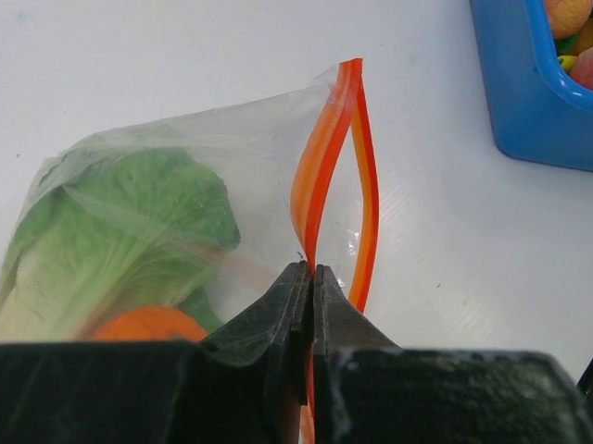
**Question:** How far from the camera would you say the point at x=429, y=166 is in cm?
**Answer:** Close to 41.6 cm.

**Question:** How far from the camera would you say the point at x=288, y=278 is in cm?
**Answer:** Close to 12.4 cm.

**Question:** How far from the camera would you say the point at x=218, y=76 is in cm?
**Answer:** Close to 42.9 cm.

